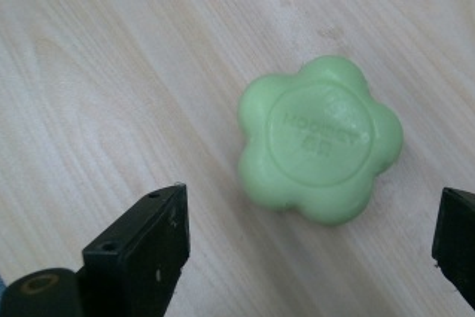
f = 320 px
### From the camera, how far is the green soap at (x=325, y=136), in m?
about 0.116 m

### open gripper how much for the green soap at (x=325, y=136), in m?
about 0.057 m

